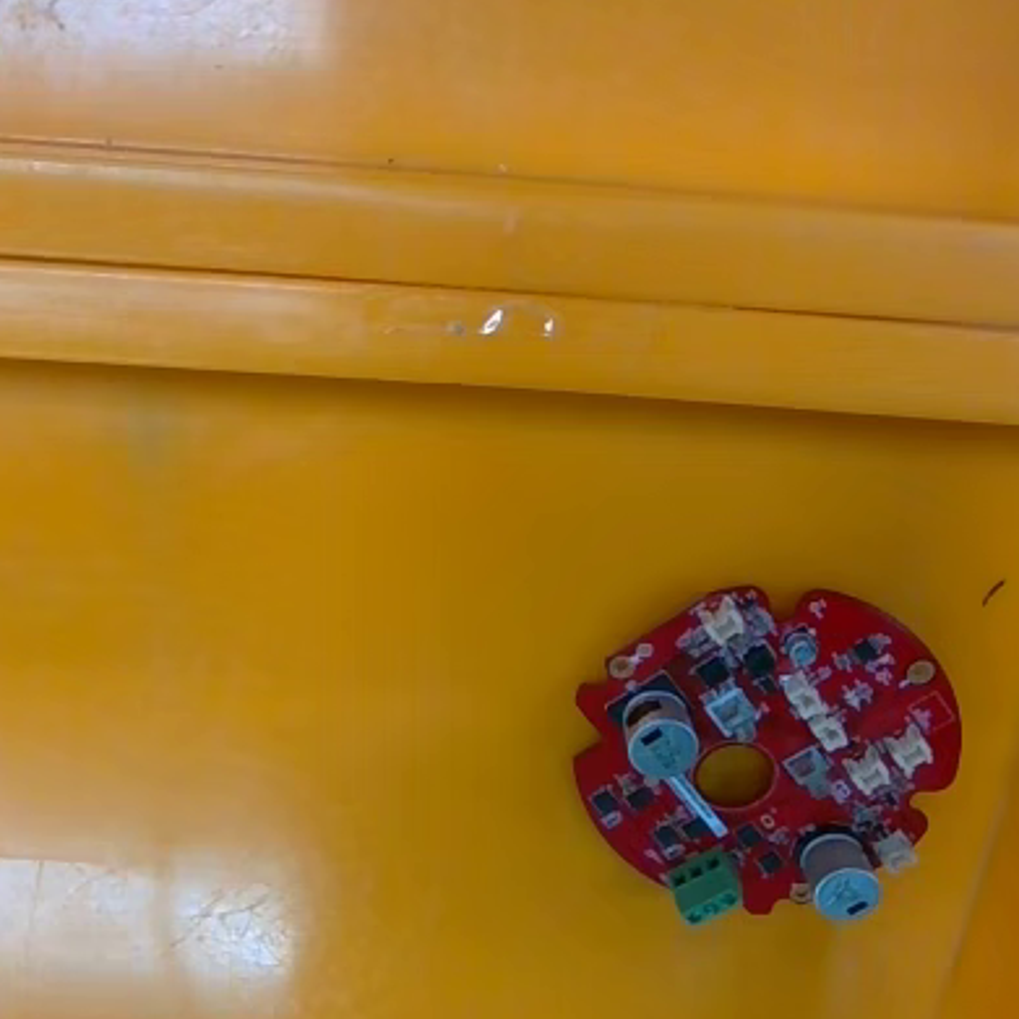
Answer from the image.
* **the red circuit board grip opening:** 0.093 m
